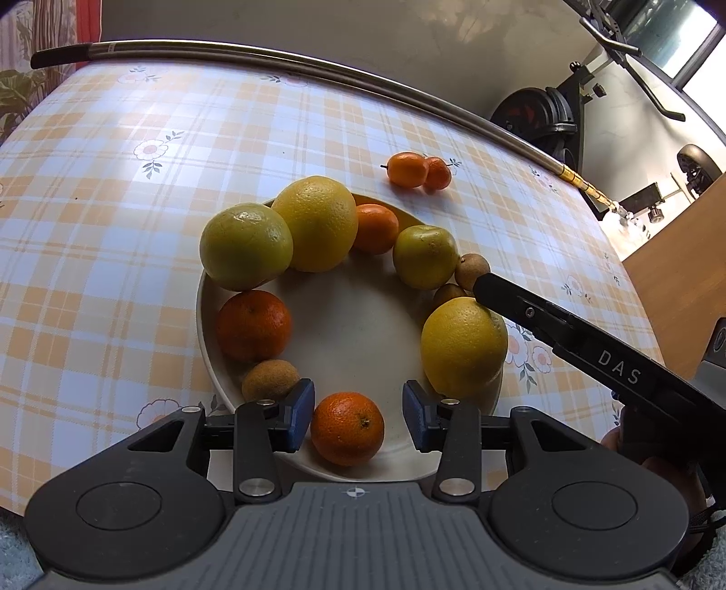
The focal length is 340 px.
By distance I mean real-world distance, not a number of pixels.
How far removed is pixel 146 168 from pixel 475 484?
0.293 m

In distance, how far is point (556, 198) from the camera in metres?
0.480

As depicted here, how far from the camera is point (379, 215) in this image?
0.225m

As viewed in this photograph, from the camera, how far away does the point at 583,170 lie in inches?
44.48

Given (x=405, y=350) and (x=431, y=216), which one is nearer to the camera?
(x=405, y=350)

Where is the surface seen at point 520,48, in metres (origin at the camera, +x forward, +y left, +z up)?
(1.063, -0.737, 1.161)

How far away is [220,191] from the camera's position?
235mm

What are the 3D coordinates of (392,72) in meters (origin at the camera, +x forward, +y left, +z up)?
(1.220, -0.158, 1.017)

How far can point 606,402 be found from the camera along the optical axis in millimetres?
281

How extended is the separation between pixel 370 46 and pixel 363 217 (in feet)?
4.414

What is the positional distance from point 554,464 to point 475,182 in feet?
1.279

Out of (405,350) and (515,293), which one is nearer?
(515,293)

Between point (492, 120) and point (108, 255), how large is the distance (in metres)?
1.601

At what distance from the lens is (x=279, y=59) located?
0.362 m

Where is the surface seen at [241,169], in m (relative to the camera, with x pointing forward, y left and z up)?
(0.255, 0.095, 0.114)

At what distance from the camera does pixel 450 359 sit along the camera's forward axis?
17.7cm

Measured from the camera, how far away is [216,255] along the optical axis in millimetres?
145

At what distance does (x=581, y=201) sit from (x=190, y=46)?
716mm

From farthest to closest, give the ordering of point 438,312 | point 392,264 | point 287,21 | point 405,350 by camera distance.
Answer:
point 287,21
point 392,264
point 405,350
point 438,312

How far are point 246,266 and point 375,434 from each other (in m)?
0.094

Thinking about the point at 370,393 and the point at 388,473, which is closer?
the point at 388,473

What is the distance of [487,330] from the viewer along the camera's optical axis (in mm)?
175

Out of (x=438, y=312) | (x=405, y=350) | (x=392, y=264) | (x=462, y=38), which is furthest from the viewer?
(x=462, y=38)
